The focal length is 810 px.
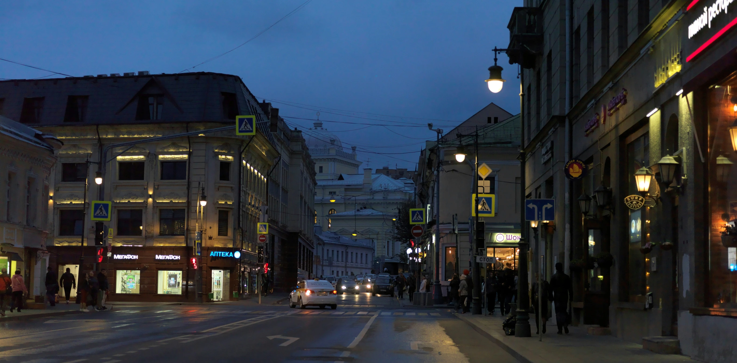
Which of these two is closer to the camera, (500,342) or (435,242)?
(500,342)

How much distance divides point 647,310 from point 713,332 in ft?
12.7

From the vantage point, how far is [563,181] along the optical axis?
82.6ft

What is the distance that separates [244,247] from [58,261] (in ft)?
39.7

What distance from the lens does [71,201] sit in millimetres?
54094

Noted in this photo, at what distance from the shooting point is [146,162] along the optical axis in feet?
176

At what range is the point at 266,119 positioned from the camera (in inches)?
2562

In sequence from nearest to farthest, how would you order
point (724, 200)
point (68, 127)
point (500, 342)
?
point (724, 200) → point (500, 342) → point (68, 127)

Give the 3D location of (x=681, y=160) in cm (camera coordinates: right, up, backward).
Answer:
(579, 40, -1498)

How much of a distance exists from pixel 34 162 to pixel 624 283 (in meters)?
27.6

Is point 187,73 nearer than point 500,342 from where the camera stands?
No

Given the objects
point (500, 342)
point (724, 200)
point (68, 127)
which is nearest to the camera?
point (724, 200)

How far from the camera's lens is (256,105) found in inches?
2426

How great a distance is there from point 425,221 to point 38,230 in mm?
29389

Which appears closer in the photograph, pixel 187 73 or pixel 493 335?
pixel 493 335

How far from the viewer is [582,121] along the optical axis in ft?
77.0

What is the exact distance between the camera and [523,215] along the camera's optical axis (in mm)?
20719

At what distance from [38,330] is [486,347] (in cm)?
1128

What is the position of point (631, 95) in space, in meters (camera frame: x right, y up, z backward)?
(5.94, 1.95, -18.33)

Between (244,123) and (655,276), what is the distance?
66.1 feet

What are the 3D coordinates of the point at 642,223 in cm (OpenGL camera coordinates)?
(610, -94, -1802)

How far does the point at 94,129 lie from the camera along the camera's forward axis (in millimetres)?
53531

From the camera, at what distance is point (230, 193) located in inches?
2100
